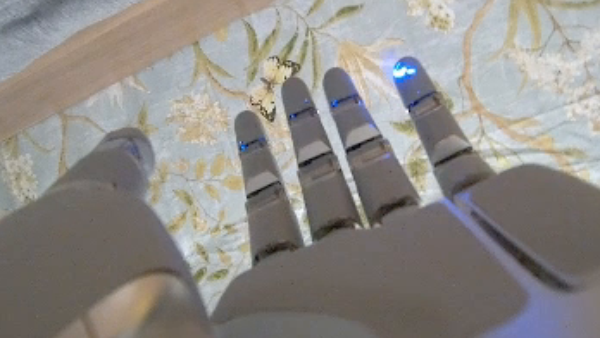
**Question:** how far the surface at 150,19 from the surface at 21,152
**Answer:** about 400 millimetres

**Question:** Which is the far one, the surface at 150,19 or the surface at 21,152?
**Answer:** the surface at 21,152

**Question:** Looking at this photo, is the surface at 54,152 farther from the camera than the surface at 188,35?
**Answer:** yes

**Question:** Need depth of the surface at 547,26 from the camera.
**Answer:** about 439 millimetres

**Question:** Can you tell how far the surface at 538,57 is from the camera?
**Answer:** about 447 millimetres

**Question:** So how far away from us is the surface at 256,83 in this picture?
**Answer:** about 523 millimetres

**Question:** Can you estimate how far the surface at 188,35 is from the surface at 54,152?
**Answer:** about 310 millimetres

